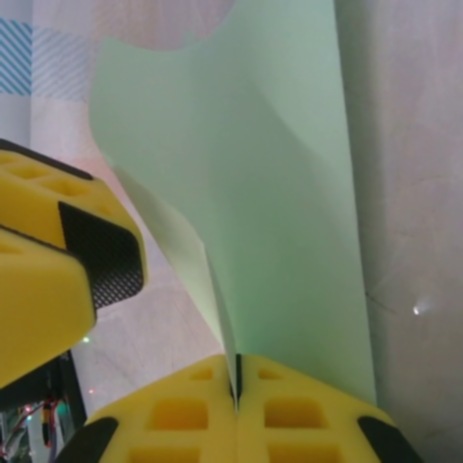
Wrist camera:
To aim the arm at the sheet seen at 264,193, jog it 0.7 cm right and 3.9 cm up.
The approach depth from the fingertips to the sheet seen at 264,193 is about 2.3 cm.
